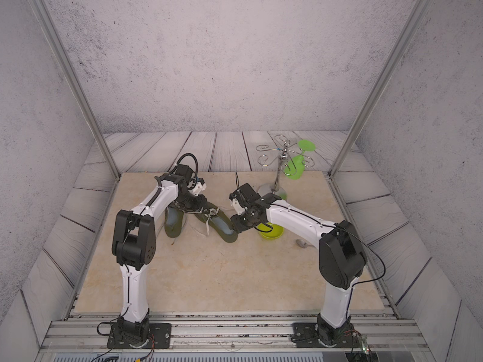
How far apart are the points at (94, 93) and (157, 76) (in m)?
0.277
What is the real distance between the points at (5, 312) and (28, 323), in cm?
10.7
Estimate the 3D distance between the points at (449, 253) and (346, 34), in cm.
76.4
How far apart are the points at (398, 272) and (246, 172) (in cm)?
76.8
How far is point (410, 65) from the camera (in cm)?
77.9
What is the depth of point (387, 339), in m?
0.741
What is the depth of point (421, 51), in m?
0.733
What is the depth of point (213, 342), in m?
0.737
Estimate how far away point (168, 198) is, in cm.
67.6
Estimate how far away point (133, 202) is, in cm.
112.0
